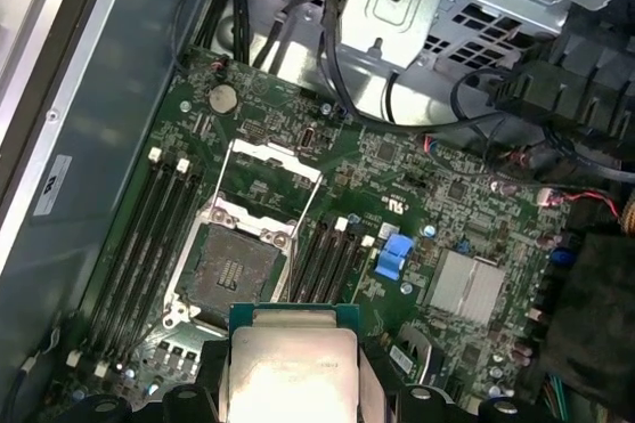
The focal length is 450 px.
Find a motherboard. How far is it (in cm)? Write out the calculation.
Position in the image: (263, 196)
Edge pixels: (114, 224), (516, 377)
Apparent size = √((516 - 114)² + (377 - 224)²) = 430 px
Real size ≈ 30.7 cm
Distance from the camera = focal length × real size / apparent size = 450 × 30.7 / 430 = 32.1 cm
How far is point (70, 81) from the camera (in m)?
0.17
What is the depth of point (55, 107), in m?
0.17
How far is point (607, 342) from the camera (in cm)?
25.6
